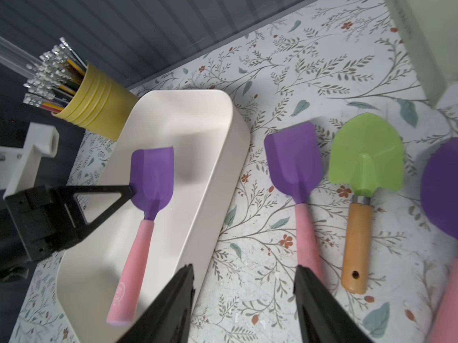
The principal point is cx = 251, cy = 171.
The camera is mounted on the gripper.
where's the purple shovel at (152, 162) relative to the fingertips? xyz in millimetres, axes x right, y up, z forward
=> [-130, 58, 170]
Taking the point where the gripper's fingers meet when closed as the origin, give the x, y, z location of the green trowel in millimetres along the camera axes, x right, y up, z forward.
=> [136, 54, 123]
